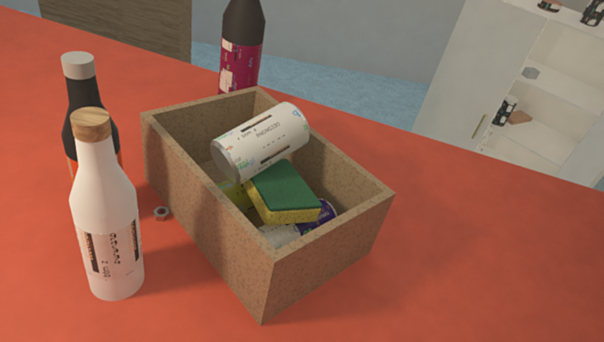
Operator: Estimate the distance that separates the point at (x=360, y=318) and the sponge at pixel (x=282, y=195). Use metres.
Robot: The point at (x=360, y=318) and the sponge at pixel (x=282, y=195) are 0.182 m apart.
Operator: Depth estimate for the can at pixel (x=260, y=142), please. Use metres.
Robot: The distance from the camera to the can at pixel (x=260, y=142) comes out to 0.505 m.
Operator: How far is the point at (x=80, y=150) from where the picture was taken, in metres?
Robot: Measured from the camera, the point at (x=80, y=150) is 0.350 m away.
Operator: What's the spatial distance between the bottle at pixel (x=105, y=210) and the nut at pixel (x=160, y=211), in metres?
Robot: A string stretched from the bottle at pixel (x=105, y=210) to the nut at pixel (x=160, y=211) would measure 0.198 m.
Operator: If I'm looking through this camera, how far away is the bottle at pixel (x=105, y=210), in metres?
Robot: The distance from the camera to the bottle at pixel (x=105, y=210) is 0.378 m.
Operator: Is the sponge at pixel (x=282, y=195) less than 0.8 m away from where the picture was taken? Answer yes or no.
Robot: Yes.
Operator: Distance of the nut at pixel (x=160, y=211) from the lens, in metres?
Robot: The camera is separated from the nut at pixel (x=160, y=211) by 0.575 m.
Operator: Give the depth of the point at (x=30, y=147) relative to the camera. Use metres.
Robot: The distance from the camera to the point at (x=30, y=147) comes out to 0.634 m.
